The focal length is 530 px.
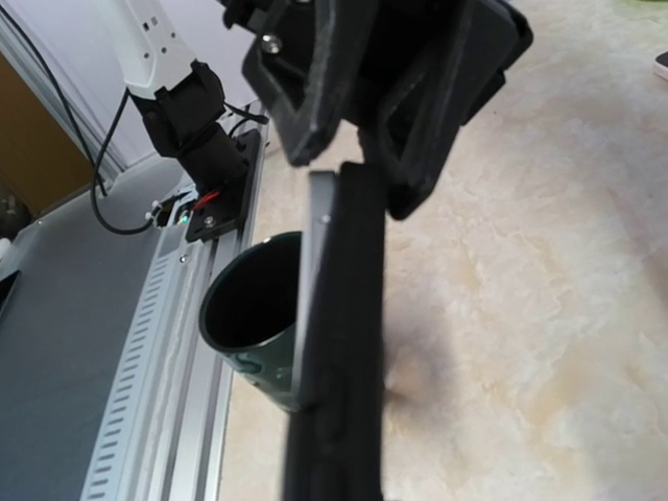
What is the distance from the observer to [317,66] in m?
0.125

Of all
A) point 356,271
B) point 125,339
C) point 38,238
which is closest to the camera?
point 356,271

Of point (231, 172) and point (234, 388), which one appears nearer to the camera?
point (234, 388)

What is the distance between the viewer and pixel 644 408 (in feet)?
0.763

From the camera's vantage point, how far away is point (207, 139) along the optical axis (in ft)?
1.833

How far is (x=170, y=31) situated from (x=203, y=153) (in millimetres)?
134

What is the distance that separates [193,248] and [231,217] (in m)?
0.053

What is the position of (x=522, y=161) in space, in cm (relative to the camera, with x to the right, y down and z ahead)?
(15.4, -7.1, 40.7)

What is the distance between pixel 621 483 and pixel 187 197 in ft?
1.815

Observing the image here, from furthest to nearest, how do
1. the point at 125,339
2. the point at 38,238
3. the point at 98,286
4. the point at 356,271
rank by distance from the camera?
the point at 38,238 → the point at 98,286 → the point at 125,339 → the point at 356,271

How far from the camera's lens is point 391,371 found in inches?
12.75

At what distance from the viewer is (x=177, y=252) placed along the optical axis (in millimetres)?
552

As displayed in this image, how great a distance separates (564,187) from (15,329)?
0.640 m

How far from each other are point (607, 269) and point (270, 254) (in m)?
0.208

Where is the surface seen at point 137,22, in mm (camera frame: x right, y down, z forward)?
(-175, -209, 449)

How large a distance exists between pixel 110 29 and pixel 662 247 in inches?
18.81

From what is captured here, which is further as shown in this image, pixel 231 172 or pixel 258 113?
pixel 258 113

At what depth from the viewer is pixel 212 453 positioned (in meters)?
0.338

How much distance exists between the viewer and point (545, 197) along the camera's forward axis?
1.202 ft

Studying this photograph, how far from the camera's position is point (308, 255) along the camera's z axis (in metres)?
0.100

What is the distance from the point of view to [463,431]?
0.272 meters

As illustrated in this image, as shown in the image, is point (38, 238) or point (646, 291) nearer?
point (646, 291)

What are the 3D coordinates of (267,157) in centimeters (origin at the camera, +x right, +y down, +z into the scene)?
(-7.2, -11.1, 62.3)
